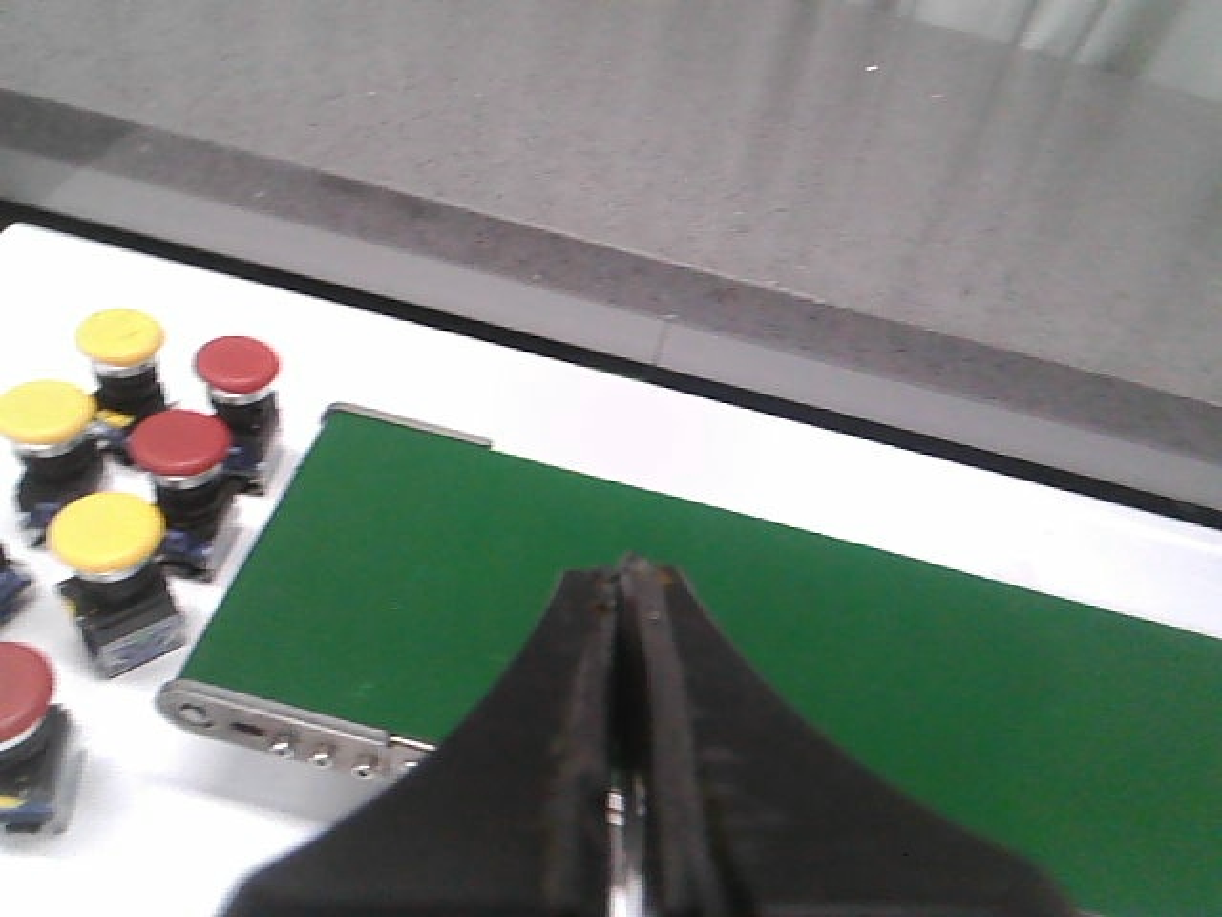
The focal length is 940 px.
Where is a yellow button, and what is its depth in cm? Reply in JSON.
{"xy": [104, 533], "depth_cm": 35.8}
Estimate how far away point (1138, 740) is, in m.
0.404
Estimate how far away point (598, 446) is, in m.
0.565
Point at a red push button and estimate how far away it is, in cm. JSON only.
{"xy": [27, 682], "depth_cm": 31.2}
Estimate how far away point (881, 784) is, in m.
0.067
